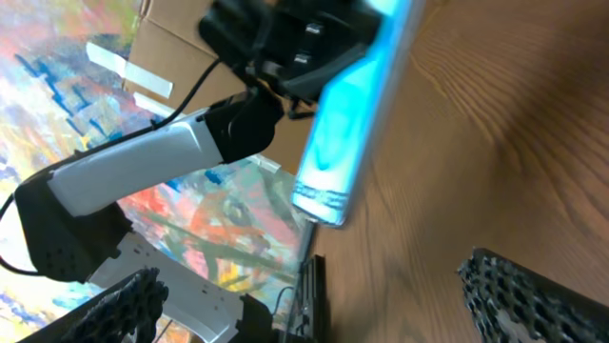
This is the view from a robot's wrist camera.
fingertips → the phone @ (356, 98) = 9.5 cm
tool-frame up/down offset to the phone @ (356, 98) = up by 4.0 cm
